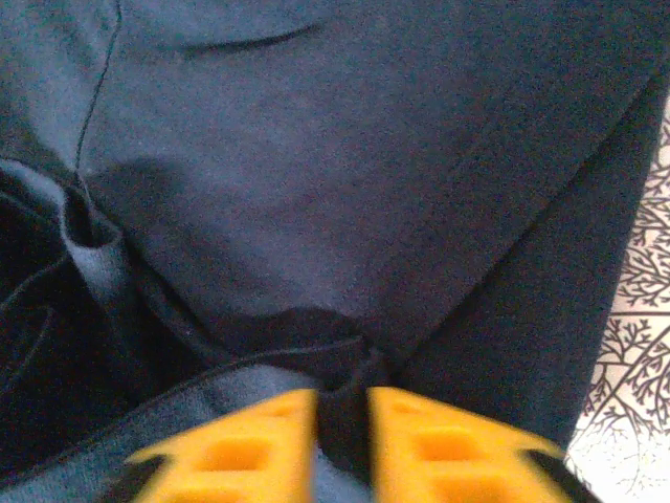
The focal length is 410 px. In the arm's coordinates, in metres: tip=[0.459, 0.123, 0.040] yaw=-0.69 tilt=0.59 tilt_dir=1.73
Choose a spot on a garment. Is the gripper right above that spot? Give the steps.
Garment: pixel (387, 191)
Where the gripper would land: (343, 407)
Offset right in the picture ≈ 0.007 m
Offset up in the picture ≈ 0.050 m
Picture right, in the arm's axes = (cos(yaw), sin(yaw)) = (cos(-0.69), sin(-0.69)) = (0.771, -0.637)
Picture up, in the arm's axes = (-sin(yaw), cos(yaw)) = (0.637, 0.771)
Move = offset right × picture right + offset up × picture up = 0.007 × (0.771, -0.637) + 0.050 × (0.637, 0.771) = (0.037, 0.034) m
Target = tip + move = (0.459, 0.123) + (0.037, 0.034) = (0.496, 0.157) m
Distance to move = √(0.037² + 0.034²) = 0.050 m
Lined up (within 0.02 m)? 0.050 ≥ 0.02, so no
